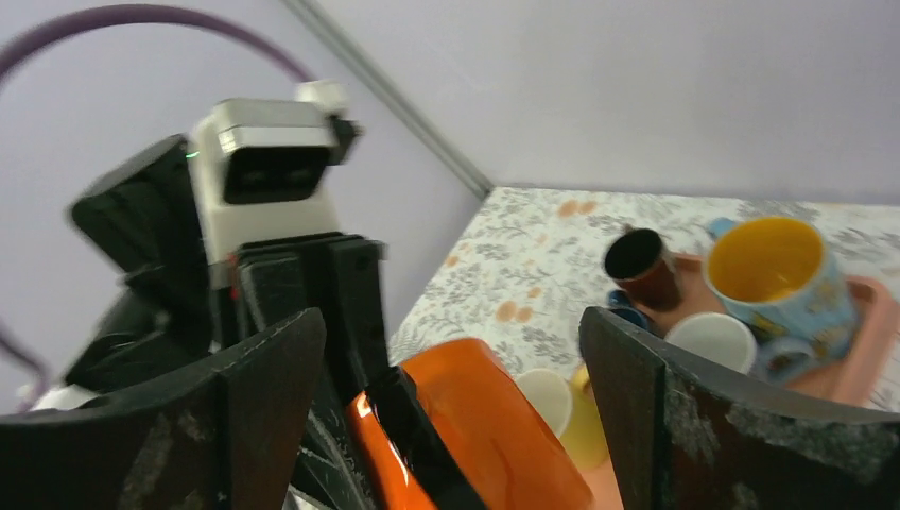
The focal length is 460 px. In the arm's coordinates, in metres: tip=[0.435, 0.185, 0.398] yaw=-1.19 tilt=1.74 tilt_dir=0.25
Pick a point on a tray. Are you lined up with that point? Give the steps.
Tray: pixel (842, 381)
Going straight down, the gripper lands: below the picture
Gap right in the picture ~ 0.116 m
Gap up in the picture ~ 0.115 m
Picture right, in the arm's axes = (cos(yaw), sin(yaw)) = (cos(-1.19), sin(-1.19)) = (0.372, -0.928)
Picture up, in the arm's axes = (-sin(yaw), cos(yaw)) = (0.928, 0.372)
Move = gap right * picture right + gap up * picture up = 0.116 * (0.372, -0.928) + 0.115 * (0.928, 0.372) = (0.150, -0.065) m
Target = tip + move = (0.435, 0.185) + (0.150, -0.065) = (0.585, 0.120) m
Distance to move = sqrt(0.150**2 + (-0.065)**2) = 0.163 m
Lined up (within 0.02 m)? 0.163 >= 0.02, so no
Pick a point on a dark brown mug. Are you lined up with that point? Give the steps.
Dark brown mug: pixel (639, 262)
Going straight down, the gripper lands: below the picture
Gap right in the picture ~ 0.026 m
Gap up in the picture ~ 0.288 m
Picture right, in the arm's axes = (cos(yaw), sin(yaw)) = (cos(-1.19), sin(-1.19)) = (0.372, -0.928)
Picture up, in the arm's axes = (-sin(yaw), cos(yaw)) = (0.928, 0.372)
Move = gap right * picture right + gap up * picture up = 0.026 * (0.372, -0.928) + 0.288 * (0.928, 0.372) = (0.277, 0.083) m
Target = tip + move = (0.435, 0.185) + (0.277, 0.083) = (0.712, 0.268) m
Distance to move = sqrt(0.277**2 + 0.083**2) = 0.289 m
Lined up (within 0.02 m)? 0.289 >= 0.02, so no
